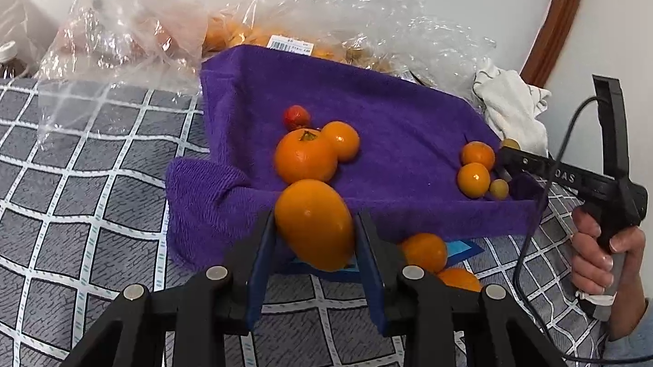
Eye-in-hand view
> Taking the white barcode label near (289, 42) as the starting point, is the red fruit near (296, 118) up or down in the frame?
down
> Is the large oval orange fruit near (312, 215) less than 0.012 m wide from edge to edge?
nope
> Camera stays still; the grey checked cloth near (101, 174) moves. Right or left to be horizontally centred?
right
> To get the red fruit near (296, 118) over to the large oval orange fruit near (312, 215), would it have to move closer to the camera or farther from the camera?
closer
> Which way, left or right, should the white barcode label be dragged across the image to reach the grey checked cloth near (101, 174)?
left
> Would a person carrying the large oval orange fruit near (312, 215) over to the purple towel near (413, 130) have to move it toward the right or the left side of the photo?
right
